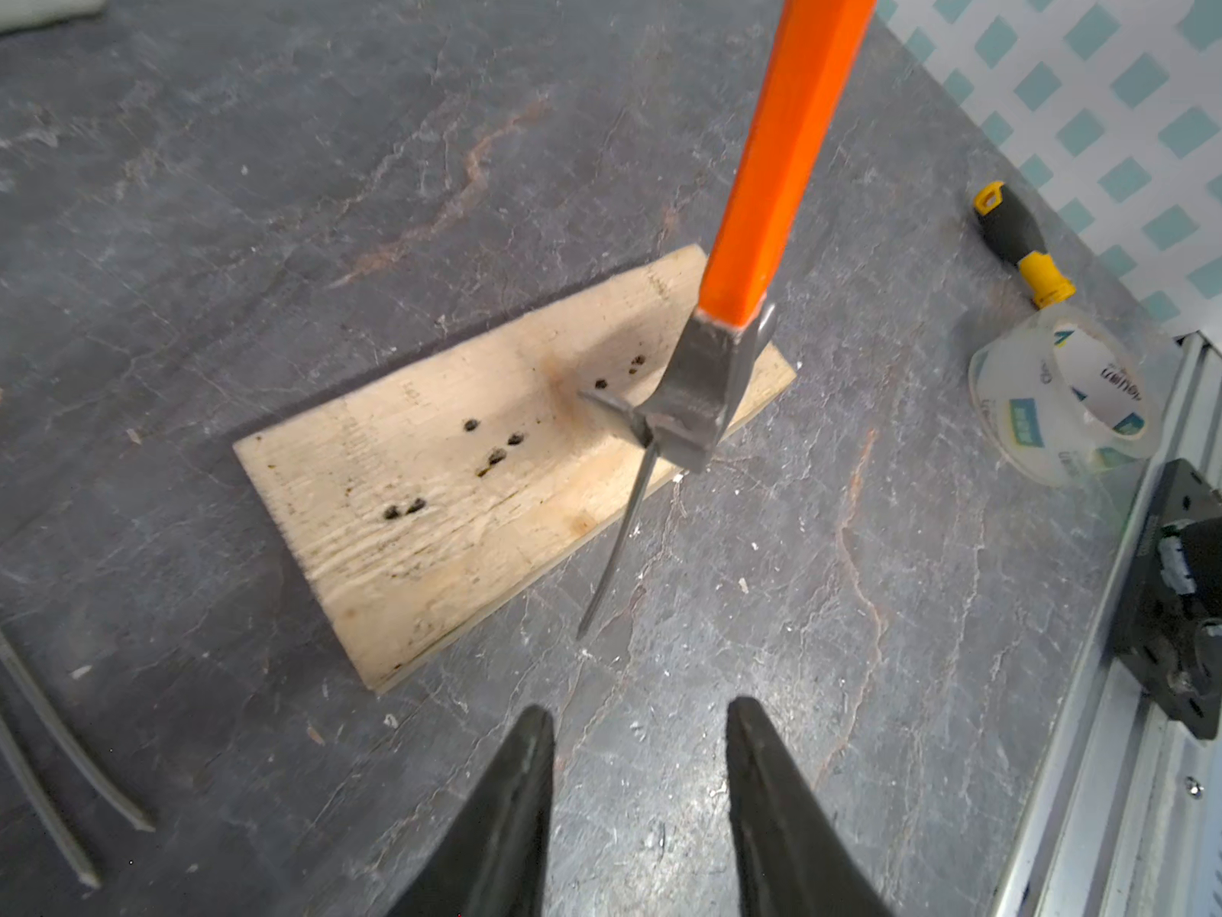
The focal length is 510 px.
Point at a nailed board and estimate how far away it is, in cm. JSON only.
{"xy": [405, 578], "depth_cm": 15.1}
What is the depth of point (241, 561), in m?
0.17
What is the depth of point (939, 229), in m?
0.41
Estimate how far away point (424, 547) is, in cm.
15.6
